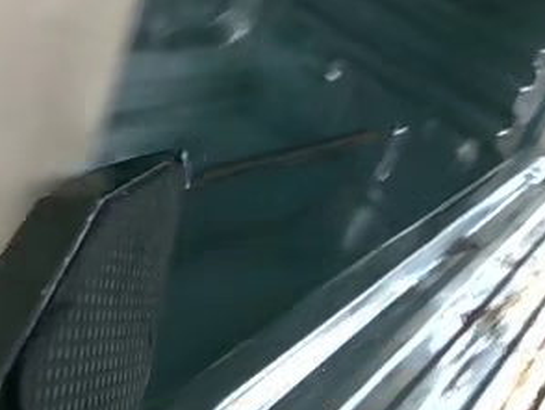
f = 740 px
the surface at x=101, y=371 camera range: 7.9 cm
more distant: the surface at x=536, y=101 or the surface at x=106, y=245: the surface at x=536, y=101
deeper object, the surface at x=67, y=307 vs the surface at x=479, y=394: the surface at x=479, y=394
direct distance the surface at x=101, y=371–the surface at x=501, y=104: 34.0 cm
